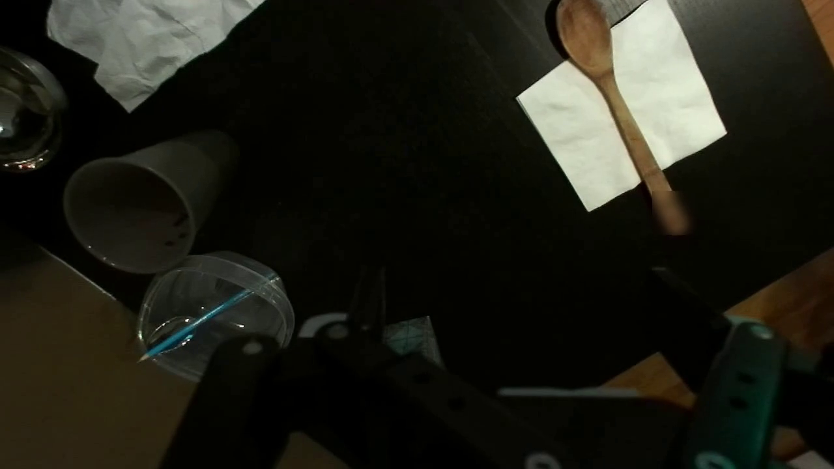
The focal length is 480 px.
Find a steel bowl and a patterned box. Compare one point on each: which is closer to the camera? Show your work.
Steel bowl: pixel (30, 111), depth ≈ 48.3 cm
Patterned box: pixel (410, 338), depth ≈ 63.0 cm
Depths: 48.3 < 63.0
Closer to the camera: steel bowl
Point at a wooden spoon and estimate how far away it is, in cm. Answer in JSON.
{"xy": [629, 126], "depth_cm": 52.0}
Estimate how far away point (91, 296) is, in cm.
60.1
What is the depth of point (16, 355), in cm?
48.6
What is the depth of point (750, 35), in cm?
48.4
